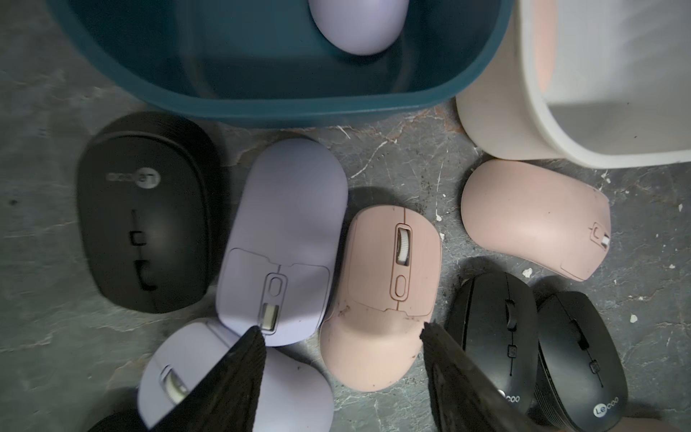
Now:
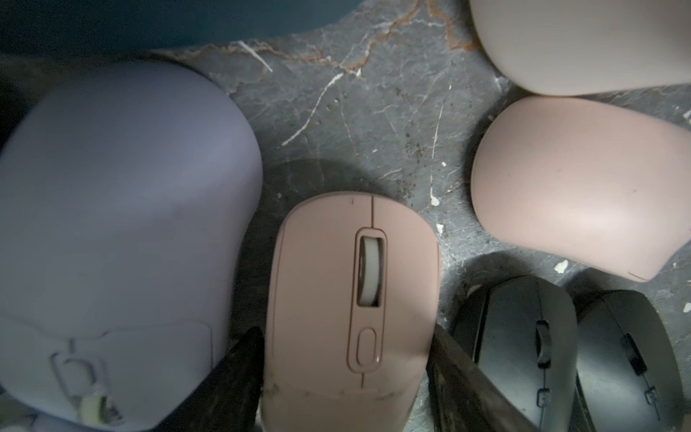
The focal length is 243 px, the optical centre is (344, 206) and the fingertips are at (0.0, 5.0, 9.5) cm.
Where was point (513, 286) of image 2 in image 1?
[489, 275]
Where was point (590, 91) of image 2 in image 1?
[528, 158]
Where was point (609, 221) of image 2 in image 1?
[541, 230]
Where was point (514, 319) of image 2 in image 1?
[491, 297]
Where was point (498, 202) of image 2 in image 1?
[477, 219]
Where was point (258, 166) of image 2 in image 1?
[341, 187]
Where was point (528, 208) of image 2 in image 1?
[494, 223]
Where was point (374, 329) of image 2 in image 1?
[405, 277]
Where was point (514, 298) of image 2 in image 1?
[490, 283]
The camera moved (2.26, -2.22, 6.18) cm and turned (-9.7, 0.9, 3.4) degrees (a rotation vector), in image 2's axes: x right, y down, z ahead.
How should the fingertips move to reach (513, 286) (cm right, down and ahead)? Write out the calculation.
In image 1: (489, 275)
Lens distortion: small
Corrected for the turn = (489, 275) rotated by (9.7, -0.9, -3.4) degrees = (482, 224)
Shift in y = 224 − 286 = -62 px
Pixels from centre = 224 − 206 = 18 px
Depth = (focal length × move down − pixels from centre × move ahead) / shift = (243 × (-2.22) − 18 × 6.18) / (-62) = (-539.46 − 111.24) / (-62) = -650.7 / (-62) = 10.5 cm
Right of the camera ≈ 7.3 cm
Down from the camera ≈ 3.3 cm
Offset = (right, down, depth) − fingertips = (7.3, 3.3, 10.5) − (0.0, 5.0, 9.5) = (7.3, -1.7, 1.0) cm
Is that point where the fingertips would close? no
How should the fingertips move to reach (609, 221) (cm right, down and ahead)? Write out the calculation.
In image 1: (541, 230)
Lens distortion: small
Corrected for the turn = (541, 230) rotated by (9.7, -0.9, -3.4) degrees = (535, 177)
Shift in x = 535 − 609 = -74 px
Pixels from centre = 535 − 344 = 191 px
Depth = (focal length × move right − pixels from centre × move ahead) / shift = (243 × 2.26 − 191 × 6.18) / (-74) = (549.18 − 1180.38) / (-74) = -631.2 / (-74) = 8.5 cm
Right of the camera = (x − centre x) × depth / focal length = (609 − 344) × 8.5 / 243 = 9.3 cm
Down from the camera = (y − centre y) × depth / focal length = (221 − 206) × 8.5 / 243 = 0.5 cm
Offset = (right, down, depth) − fingertips = (9.3, 0.5, 8.5) − (0.0, 5.0, 9.5) = (9.3, -4.5, -1.0) cm
Is that point where the fingertips would close? no
